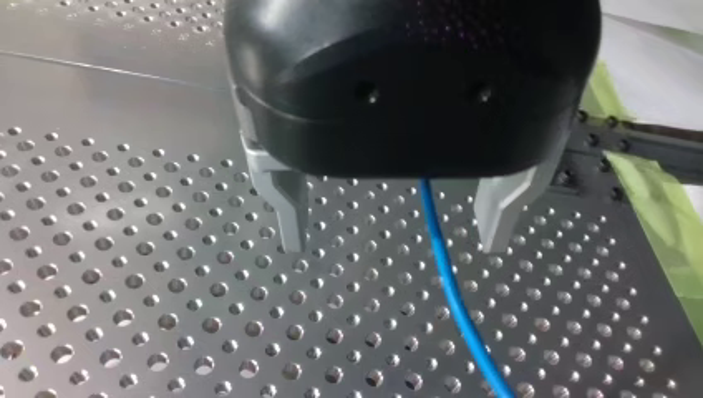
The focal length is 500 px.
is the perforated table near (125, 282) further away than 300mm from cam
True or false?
false
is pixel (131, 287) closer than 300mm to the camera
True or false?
true
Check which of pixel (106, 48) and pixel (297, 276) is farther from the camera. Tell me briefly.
Measured from the camera, the farther of pixel (106, 48) and pixel (297, 276) is pixel (106, 48).
